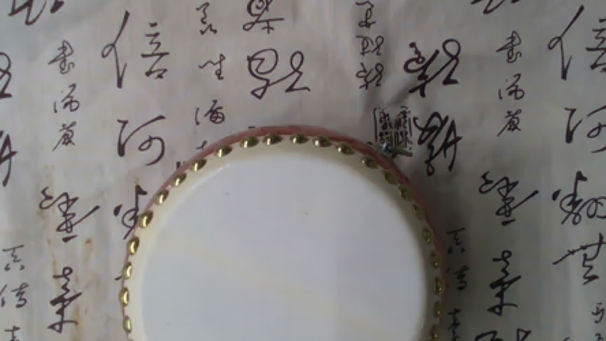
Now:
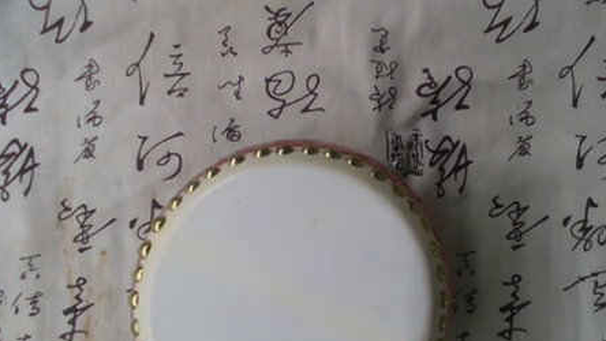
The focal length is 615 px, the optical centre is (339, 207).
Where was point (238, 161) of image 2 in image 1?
[225, 152]
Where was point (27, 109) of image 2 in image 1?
[1, 95]
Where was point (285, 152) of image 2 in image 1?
[273, 141]
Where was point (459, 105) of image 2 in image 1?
[447, 80]
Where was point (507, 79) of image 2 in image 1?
[495, 52]
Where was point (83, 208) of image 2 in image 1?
[65, 196]
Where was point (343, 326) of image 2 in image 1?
[338, 317]
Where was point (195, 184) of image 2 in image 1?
[182, 177]
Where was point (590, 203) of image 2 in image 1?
[579, 177]
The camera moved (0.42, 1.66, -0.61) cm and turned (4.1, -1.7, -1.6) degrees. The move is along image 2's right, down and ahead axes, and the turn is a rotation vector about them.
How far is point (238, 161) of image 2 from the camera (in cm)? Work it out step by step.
In image 1: (225, 152)
Lens distortion: small
Corrected for the turn = (225, 152) rotated by (-4.1, 1.7, 1.6) degrees = (245, 193)
Parallax in y = 193 − 161 = 32 px
Pixels from centre = 193 − 207 = -14 px
Depth = (focal length × move down − pixels from centre × move ahead) / parallax = (615 × 1.66 − (-14) × (-0.61)) / 32 = (1020.9 − 8.54) / 32 = 1012.36 / 32 = 31.6 cm
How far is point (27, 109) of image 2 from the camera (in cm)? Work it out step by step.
In image 1: (1, 95)
Lens distortion: small
Corrected for the turn = (1, 95) rotated by (-4.1, 1.7, 1.6) degrees = (30, 132)
Parallax in y = 132 − 109 = 23 px
Pixels from centre = 132 − 207 = -75 px
Depth = (focal length × move down − pixels from centre × move ahead) / parallax = (615 × 1.66 − (-75) × (-0.61)) / 23 = (1020.9 − 45.75) / 23 = 975.15 / 23 = 42.4 cm
